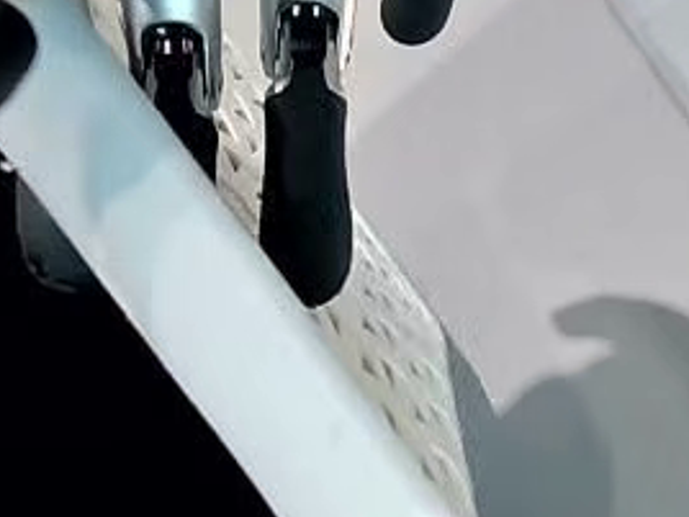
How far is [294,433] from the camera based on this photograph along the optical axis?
3.55 inches

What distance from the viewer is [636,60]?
0.248 meters

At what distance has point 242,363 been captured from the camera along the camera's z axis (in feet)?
0.295

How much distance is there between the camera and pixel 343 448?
9.0 centimetres

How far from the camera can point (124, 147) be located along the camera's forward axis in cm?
8.7

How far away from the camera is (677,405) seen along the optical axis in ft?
0.685

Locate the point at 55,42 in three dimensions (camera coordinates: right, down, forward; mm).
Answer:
(-32, -24, 85)

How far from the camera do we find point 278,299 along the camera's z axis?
9.2cm

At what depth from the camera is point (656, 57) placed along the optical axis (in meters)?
0.245

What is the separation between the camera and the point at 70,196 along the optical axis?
87 mm
